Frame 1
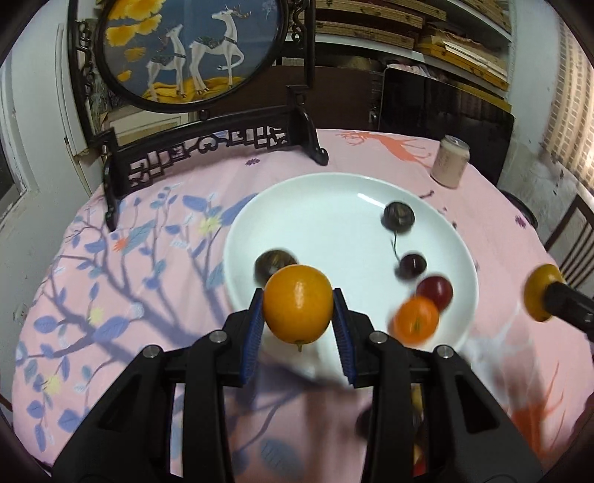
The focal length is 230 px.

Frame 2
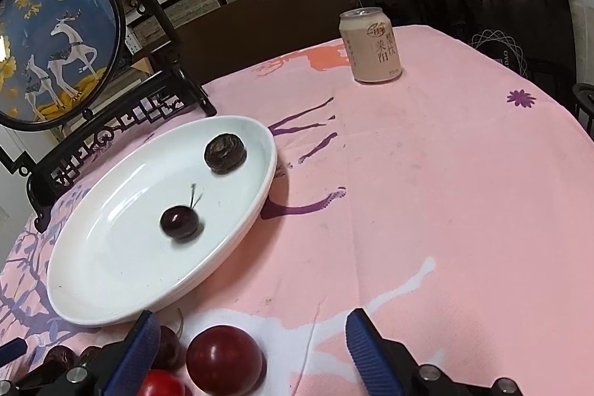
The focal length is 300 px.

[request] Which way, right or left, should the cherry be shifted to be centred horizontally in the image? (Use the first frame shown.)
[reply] left
